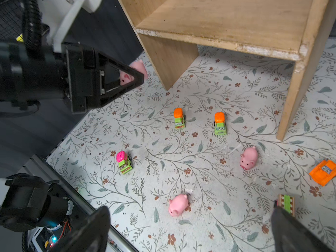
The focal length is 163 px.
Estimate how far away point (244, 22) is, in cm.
28.6
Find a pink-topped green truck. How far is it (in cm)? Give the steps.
Pixel: (124, 162)
Edges: (119, 152), (128, 171)
Apparent size = √((128 − 119)² + (171 − 152)²) = 21 px
Physical size ≈ 5.4 cm
Distance from the camera = focal length × physical size / apparent size = 163 × 5.4 / 21 = 41.9 cm
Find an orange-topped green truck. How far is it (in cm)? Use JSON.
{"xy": [179, 118], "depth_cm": 45.5}
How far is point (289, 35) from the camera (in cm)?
23.4
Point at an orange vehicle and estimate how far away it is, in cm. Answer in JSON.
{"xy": [323, 172], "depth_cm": 29.6}
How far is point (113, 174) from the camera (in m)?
0.451
